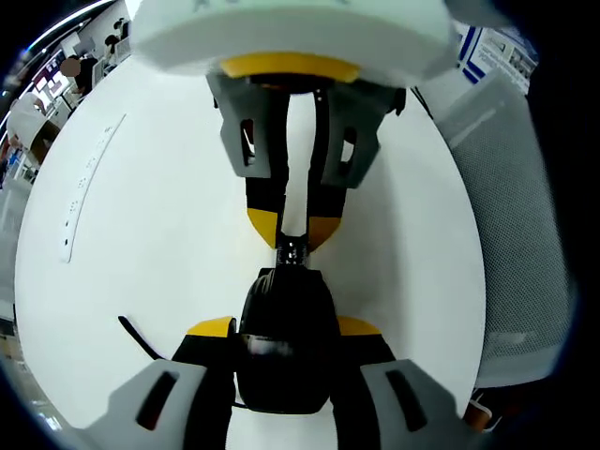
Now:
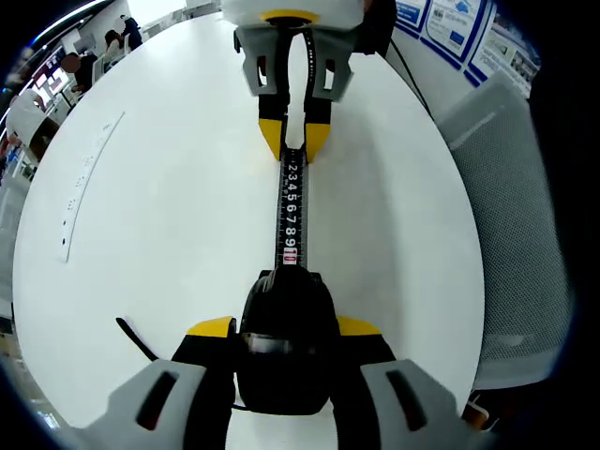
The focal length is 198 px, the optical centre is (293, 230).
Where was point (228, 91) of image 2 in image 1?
hidden
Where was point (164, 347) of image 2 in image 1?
[165, 346]
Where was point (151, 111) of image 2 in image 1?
[153, 112]
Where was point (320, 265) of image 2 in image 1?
[320, 265]
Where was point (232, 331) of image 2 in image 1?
on the gripper
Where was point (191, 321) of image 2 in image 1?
[192, 321]
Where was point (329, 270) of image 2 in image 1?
[330, 269]
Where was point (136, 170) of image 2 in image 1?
[138, 170]
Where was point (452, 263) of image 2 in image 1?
[453, 263]
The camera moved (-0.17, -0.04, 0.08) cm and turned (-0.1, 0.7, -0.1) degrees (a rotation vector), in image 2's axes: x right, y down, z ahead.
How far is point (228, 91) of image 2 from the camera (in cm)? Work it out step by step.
Same point in image 1: hidden, so can't triangulate
Estimated depth ≈ 23.4 cm
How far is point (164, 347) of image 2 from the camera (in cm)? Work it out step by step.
Same point in image 1: (165, 346)
Lens distortion: too large to triangulate
Estimated depth ≈ 12.6 cm
